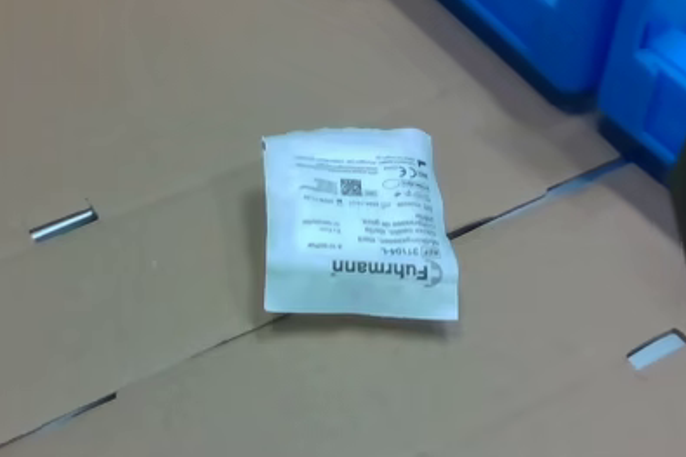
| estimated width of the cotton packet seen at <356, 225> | 6.9 centimeters |
